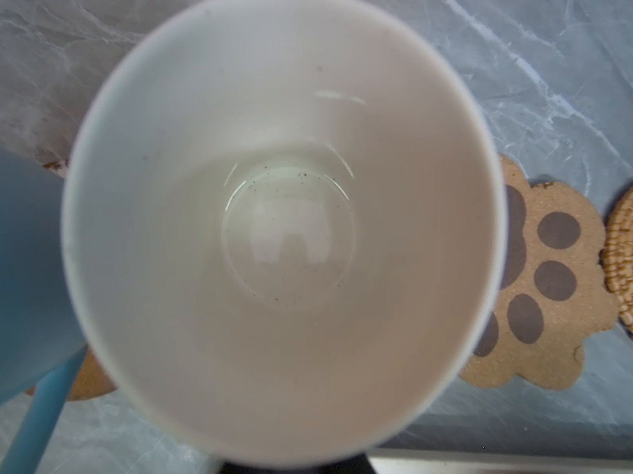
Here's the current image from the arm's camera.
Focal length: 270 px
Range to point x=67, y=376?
9.8 cm.
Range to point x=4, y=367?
5.6 cm.
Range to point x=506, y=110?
16.8 cm.
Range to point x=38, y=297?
6.2 cm.
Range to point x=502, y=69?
16.9 cm.
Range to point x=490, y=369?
15.0 cm.
